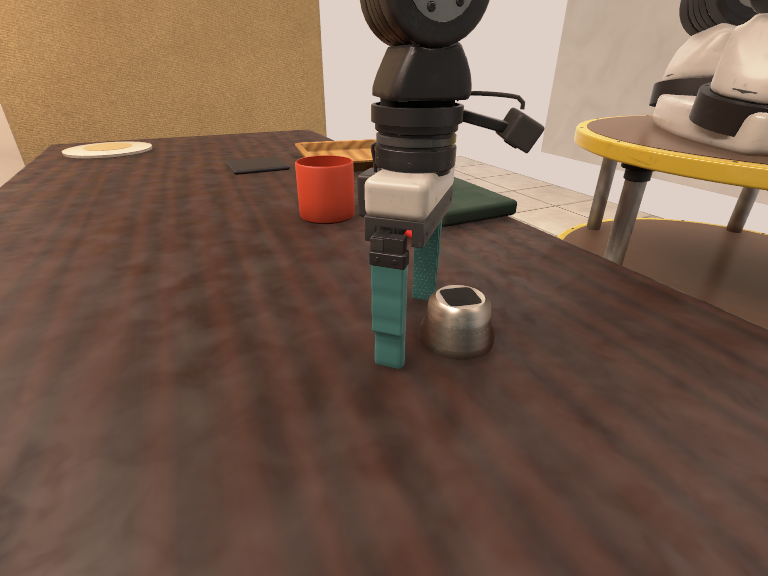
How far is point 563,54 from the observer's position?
4811mm

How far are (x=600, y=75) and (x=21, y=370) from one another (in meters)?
5.408

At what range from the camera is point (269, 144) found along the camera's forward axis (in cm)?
130.9

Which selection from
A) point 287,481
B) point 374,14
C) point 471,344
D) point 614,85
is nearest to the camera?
point 287,481

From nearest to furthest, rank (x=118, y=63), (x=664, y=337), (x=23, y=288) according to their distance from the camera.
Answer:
(x=664, y=337) < (x=23, y=288) < (x=118, y=63)

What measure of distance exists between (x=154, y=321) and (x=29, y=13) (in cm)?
310.7

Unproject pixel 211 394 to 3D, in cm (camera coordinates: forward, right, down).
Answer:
(32.6, -13.5, 8.3)

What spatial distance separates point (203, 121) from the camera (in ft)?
9.828

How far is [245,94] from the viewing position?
303.9 cm

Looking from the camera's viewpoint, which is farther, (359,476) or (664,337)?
(664,337)

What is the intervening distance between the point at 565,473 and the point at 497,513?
0.185 ft

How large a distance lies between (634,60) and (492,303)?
490.7 cm

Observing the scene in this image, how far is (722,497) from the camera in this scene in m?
0.251

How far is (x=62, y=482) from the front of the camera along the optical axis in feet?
0.845

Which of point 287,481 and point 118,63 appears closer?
point 287,481

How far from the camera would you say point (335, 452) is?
0.278 meters

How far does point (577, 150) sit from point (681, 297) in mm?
5109

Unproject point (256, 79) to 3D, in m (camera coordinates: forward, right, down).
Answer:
(3.029, -0.924, -1.512)

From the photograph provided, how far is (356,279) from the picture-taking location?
50.0 cm

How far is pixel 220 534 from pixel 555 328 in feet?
1.081

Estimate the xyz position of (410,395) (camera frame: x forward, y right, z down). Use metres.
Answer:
(0.327, 0.021, 0.084)

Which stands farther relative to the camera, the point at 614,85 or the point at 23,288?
the point at 614,85

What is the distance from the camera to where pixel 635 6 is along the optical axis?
13.150 feet
